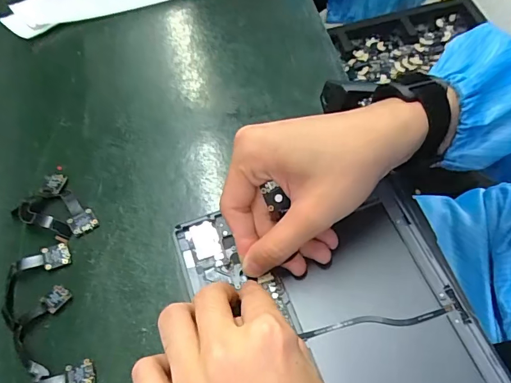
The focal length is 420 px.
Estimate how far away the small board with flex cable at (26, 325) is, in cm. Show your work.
Edge pixels: (59, 285), (33, 380)
Actual size ~ 7.2 cm
Apparent size = sqrt((59 - 33)**2 + (380 - 285)**2) = 98 px
Depth = focal length * actual size / apparent size = 420 * 7.2 / 98 = 30.9 cm
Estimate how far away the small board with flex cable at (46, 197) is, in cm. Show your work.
Edge pixels: (45, 178), (87, 234)
Actual size ~ 5.8 cm
Apparent size = sqrt((87 - 45)**2 + (234 - 178)**2) = 70 px
Depth = focal length * actual size / apparent size = 420 * 5.8 / 70 = 34.8 cm
